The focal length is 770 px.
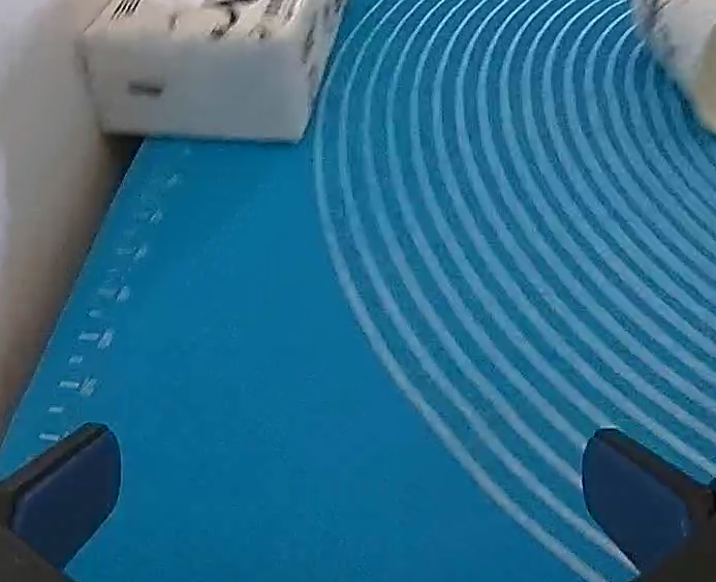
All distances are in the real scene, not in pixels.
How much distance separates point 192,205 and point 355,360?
0.312 ft

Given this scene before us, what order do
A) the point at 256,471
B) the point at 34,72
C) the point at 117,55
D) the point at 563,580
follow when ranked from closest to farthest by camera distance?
1. the point at 563,580
2. the point at 256,471
3. the point at 34,72
4. the point at 117,55

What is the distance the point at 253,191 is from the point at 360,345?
8.4 cm

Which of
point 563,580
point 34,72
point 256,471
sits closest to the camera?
point 563,580

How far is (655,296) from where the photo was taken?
244 mm

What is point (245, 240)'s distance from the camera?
269mm

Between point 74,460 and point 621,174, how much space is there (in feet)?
0.769

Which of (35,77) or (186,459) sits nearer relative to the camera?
(186,459)

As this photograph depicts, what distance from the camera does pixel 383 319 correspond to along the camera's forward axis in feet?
0.796

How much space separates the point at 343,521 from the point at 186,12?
0.638 feet

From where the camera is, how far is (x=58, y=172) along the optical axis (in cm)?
27.7

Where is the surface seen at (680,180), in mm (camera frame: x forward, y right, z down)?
(284, 127, -43)

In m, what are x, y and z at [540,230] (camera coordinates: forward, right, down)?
(0.266, 0.064, -0.021)

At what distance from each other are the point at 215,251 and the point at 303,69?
0.263 feet

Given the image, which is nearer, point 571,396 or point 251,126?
point 571,396

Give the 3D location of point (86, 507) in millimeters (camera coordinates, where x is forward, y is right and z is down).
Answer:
(125, -47, 38)

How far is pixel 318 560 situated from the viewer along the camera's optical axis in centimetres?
18.9

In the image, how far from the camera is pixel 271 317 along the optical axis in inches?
9.61

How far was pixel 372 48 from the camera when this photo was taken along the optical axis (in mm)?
355

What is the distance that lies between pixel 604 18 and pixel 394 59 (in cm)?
12.2

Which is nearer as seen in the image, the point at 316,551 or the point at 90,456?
the point at 90,456

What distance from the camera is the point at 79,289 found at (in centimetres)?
25.6

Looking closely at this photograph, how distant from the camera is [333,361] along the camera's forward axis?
9.14 inches
